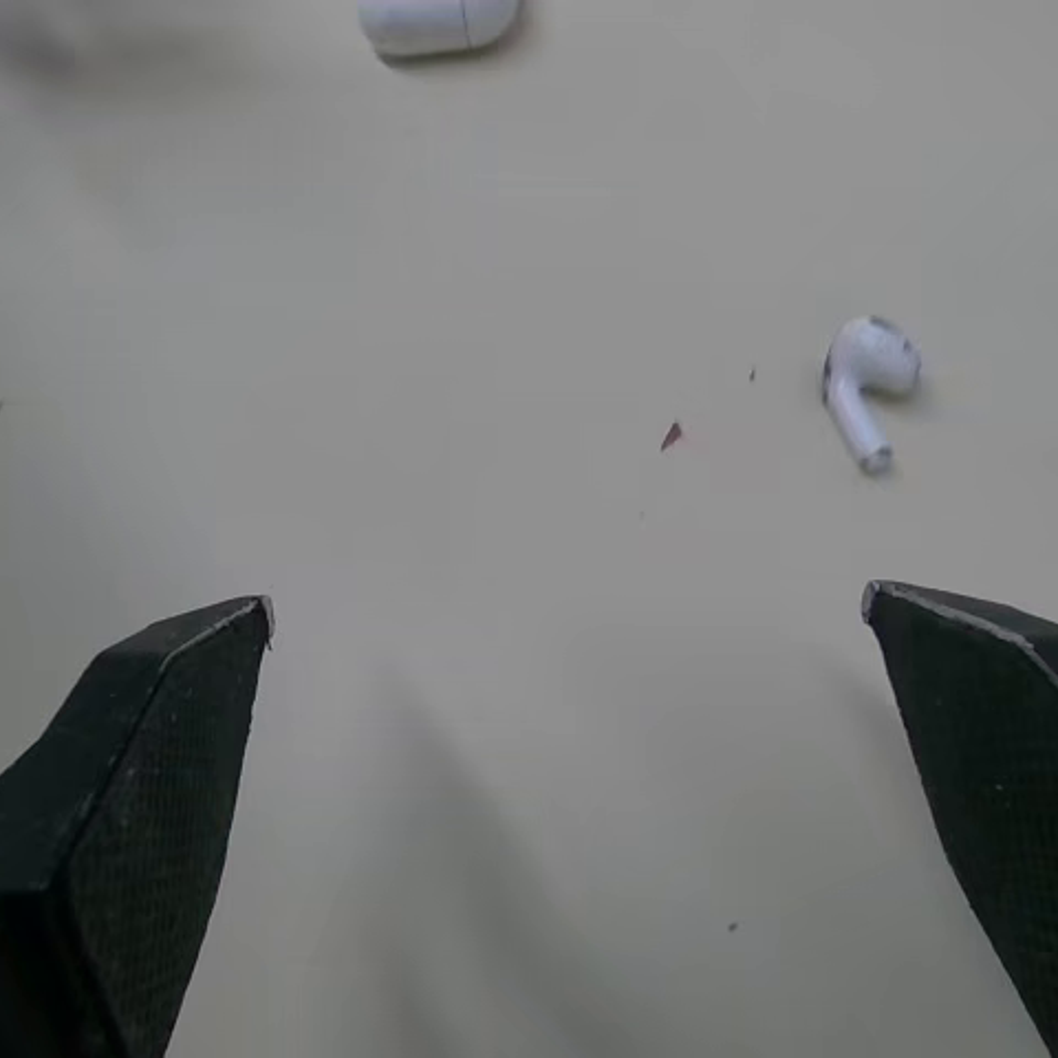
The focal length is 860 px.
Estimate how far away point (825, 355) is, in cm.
17.4
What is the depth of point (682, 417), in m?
0.173
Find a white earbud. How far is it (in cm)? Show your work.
Location: (867, 358)
Edge pixels: (846, 447), (887, 323)
Size in pixels = sqrt((887 - 846)^2 + (447 - 323)^2) = 131 px
True size: about 2.6 cm
Depth = focal length * true size / size in pixels = 860 * 2.6 / 131 = 17.1 cm
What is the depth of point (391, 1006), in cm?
12.3
